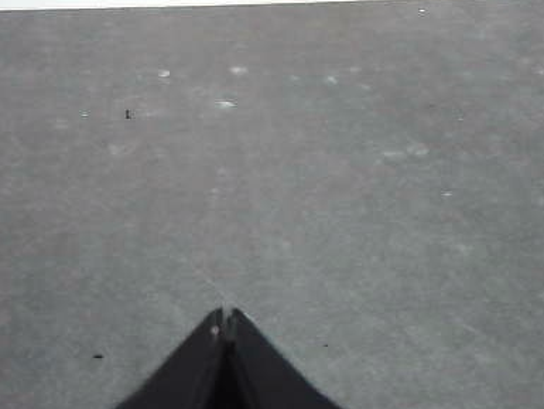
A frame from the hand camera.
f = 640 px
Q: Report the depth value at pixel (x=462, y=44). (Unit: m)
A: 0.633 m.
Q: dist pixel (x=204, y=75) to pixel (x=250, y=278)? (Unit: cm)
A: 28.0 cm.
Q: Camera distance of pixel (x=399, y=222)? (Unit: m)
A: 0.374 m.
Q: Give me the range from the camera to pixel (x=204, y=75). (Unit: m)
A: 0.558 m.
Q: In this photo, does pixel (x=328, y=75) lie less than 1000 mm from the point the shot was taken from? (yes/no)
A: Yes.
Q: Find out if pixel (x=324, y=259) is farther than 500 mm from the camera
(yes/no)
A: No.
